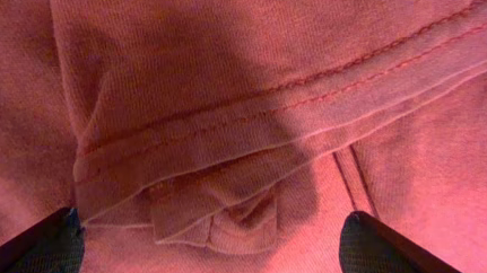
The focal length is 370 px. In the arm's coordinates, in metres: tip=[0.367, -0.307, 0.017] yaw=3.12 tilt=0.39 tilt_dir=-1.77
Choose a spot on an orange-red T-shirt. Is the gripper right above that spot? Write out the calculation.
Orange-red T-shirt: at (226, 29)
Where the gripper would land: (209, 221)
Gap right in the picture: about 0.005 m
Gap up in the picture: about 0.052 m
Picture right, in the arm's axes = (cos(yaw), sin(yaw)) = (cos(3.12), sin(3.12)) = (-1.000, 0.022)
Picture up, in the arm's axes = (-sin(yaw), cos(yaw)) = (-0.022, -1.000)
Move = gap right * picture right + gap up * picture up = 0.005 * (-1.000, 0.022) + 0.052 * (-0.022, -1.000) = (-0.006, -0.052) m
New position = tip + move = (0.367, -0.307) + (-0.006, -0.052) = (0.361, -0.359) m
Length of the move = sqrt((-0.006)^2 + (-0.052)^2) = 0.052 m
Lined up (within 0.02 m)? 0.052 >= 0.02, so no
